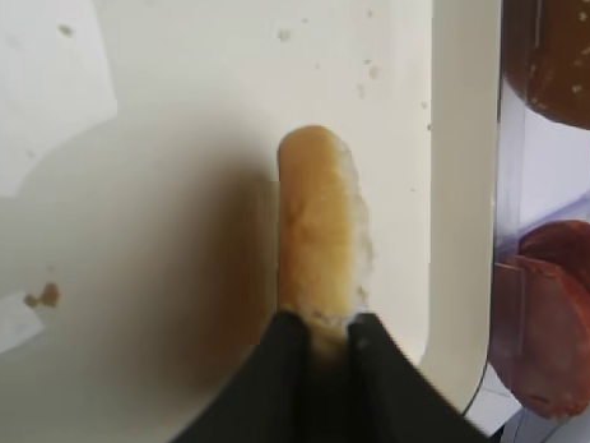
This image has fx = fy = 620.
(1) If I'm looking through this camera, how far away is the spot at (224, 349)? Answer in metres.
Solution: Estimated at 0.186 metres.
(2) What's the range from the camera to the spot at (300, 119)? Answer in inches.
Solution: About 7.5 inches from the camera.
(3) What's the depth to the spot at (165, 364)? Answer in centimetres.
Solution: Maybe 17.1 centimetres.
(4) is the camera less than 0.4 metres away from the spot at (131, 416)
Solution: Yep.
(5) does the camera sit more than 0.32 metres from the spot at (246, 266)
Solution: Nope.
